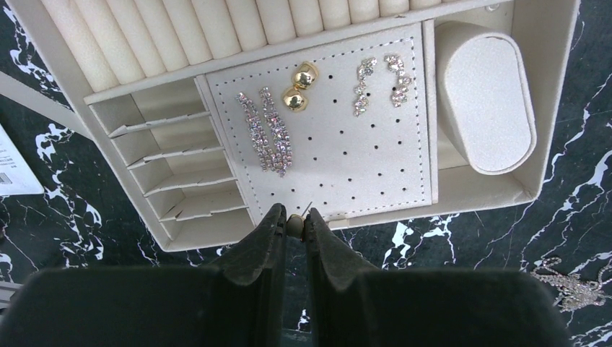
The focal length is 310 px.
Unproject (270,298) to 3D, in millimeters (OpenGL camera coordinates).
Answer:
(-7, -30, -77)

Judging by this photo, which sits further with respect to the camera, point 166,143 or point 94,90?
point 166,143

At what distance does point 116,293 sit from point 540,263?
380 mm

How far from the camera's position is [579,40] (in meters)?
0.199

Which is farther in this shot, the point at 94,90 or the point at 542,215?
the point at 542,215

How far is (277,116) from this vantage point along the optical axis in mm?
156

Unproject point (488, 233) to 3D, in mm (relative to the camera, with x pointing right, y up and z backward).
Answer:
(175, -52, -287)

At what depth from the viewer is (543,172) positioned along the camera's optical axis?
15.4 centimetres

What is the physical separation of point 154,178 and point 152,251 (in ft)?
0.567

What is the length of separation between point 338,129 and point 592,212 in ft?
0.869

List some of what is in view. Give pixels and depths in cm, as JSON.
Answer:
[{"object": "white paper tag", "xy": [14, 166], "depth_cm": 27.3}, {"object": "small pale round stud", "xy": [294, 226], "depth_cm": 13.2}]

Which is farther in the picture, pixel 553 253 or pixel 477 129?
pixel 553 253

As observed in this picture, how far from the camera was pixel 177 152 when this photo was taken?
17.0 centimetres

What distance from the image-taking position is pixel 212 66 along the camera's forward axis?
145 millimetres

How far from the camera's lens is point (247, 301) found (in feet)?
0.152

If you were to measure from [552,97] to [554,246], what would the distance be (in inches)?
8.90

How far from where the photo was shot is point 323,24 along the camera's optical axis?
138 millimetres

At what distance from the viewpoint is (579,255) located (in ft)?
0.964
